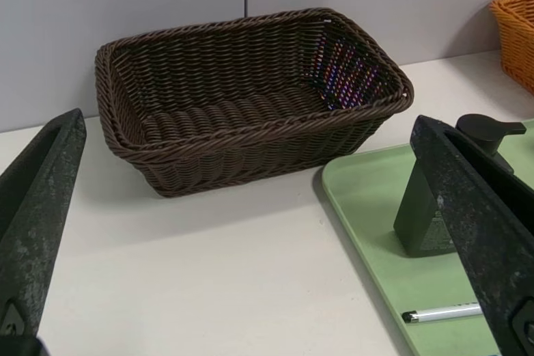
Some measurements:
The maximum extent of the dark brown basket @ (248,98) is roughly 29.4 centimeters.
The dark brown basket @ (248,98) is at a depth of 56.8 centimeters.
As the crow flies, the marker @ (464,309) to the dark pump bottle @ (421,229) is 6.7 centimeters.
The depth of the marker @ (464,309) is 34.4 centimeters.
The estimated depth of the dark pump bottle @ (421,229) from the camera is 36.3 centimeters.
